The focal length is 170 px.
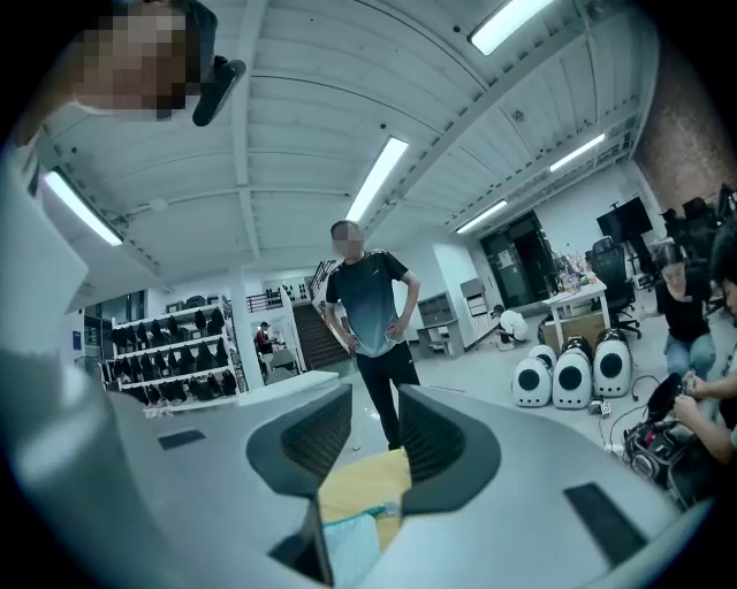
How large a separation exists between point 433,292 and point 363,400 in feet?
8.414

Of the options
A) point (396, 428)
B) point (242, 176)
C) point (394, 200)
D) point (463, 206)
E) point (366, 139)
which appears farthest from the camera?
point (463, 206)

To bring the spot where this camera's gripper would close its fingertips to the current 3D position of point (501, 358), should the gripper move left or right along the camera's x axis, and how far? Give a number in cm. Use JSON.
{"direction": "right", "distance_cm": 200.2}

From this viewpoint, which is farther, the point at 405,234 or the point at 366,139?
the point at 405,234

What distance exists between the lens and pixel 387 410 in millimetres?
1116

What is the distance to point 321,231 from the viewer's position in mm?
2998

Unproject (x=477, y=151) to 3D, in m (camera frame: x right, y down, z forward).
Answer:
(1.519, -2.130, 1.817)

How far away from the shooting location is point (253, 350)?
8.418ft

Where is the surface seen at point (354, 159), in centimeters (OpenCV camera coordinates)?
(-20.3, -163.6, 170.5)

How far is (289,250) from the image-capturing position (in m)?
3.093

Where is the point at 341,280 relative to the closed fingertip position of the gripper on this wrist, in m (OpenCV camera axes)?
(-0.199, -0.184, 1.070)

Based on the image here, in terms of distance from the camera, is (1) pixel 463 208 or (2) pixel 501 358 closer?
(2) pixel 501 358

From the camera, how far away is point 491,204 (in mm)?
2932

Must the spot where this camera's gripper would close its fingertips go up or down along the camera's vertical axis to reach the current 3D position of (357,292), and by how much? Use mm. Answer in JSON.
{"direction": "up", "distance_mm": 95}

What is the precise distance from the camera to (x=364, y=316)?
3.672 feet

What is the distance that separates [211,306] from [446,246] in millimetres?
4580

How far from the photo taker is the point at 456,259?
3.813 m

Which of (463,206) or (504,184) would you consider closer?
(504,184)

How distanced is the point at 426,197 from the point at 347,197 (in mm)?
1450

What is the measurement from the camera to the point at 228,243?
2.318m

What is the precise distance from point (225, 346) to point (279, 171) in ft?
7.535

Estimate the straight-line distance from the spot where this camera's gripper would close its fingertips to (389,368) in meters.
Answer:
1.058

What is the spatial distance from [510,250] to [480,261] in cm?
96.9

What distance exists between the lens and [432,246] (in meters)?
3.527

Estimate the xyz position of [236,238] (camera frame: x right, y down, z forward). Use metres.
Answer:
(-2.166, -0.975, 2.306)

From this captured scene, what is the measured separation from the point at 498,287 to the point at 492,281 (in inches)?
13.15

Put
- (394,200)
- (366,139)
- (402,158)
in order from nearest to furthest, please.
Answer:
(366,139) → (402,158) → (394,200)
